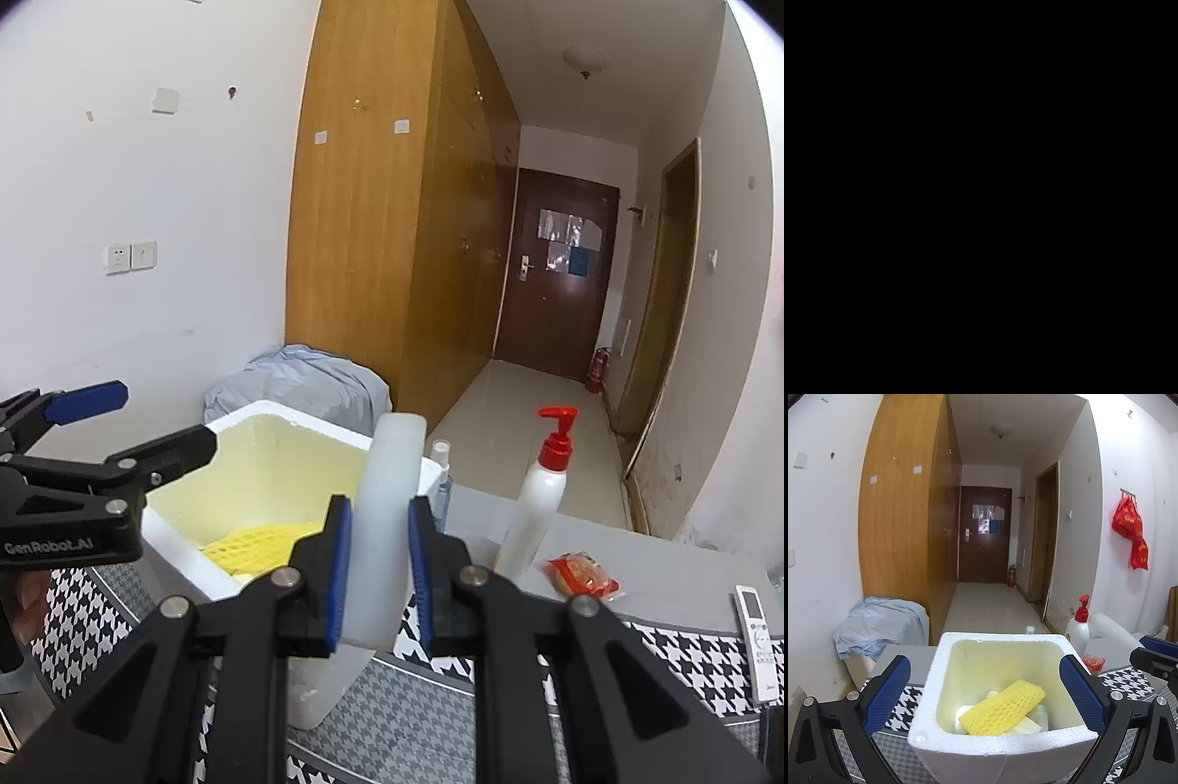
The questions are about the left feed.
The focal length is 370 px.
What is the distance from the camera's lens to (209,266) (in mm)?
1151

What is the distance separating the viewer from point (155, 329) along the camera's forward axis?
1.015 m

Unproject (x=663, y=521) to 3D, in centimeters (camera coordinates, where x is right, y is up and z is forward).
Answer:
(116.6, -52.9, 119.4)

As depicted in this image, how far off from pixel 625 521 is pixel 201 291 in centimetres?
214.6

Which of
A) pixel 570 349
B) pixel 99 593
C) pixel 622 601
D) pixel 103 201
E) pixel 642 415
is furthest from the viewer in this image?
pixel 570 349

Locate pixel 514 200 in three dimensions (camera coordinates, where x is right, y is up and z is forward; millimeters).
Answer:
(1228, 1917, 3193)

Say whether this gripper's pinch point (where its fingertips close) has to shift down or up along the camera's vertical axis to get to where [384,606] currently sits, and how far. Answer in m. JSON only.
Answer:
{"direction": "down", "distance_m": 0.025}

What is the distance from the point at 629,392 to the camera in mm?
2321

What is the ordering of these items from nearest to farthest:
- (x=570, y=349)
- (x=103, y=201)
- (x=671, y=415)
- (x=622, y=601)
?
(x=622, y=601) < (x=103, y=201) < (x=671, y=415) < (x=570, y=349)

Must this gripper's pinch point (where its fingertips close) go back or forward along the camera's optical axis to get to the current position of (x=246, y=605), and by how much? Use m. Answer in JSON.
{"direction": "back", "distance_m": 0.063}

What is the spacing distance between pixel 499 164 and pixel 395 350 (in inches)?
76.35

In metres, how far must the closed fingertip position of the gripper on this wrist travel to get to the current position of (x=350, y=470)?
0.157

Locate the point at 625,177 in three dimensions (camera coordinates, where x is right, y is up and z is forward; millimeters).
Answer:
(2286, 2115, 2610)

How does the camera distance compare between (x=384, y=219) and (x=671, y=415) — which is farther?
(x=671, y=415)

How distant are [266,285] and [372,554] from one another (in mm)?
1522

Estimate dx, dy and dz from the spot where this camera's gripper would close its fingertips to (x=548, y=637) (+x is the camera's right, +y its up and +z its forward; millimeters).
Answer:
(38, -9, -65)

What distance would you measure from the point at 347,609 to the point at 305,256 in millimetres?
1563

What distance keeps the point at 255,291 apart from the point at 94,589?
1338 millimetres

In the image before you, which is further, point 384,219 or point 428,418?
point 428,418

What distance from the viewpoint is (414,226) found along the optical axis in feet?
4.108

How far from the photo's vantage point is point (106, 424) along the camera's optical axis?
2.955ft

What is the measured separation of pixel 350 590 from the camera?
0.342 feet

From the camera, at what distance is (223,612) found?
6.6cm

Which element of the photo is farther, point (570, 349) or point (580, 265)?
point (570, 349)

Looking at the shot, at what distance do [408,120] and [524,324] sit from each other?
2.784m

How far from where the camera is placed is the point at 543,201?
3.079 m

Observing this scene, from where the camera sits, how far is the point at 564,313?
3347 millimetres
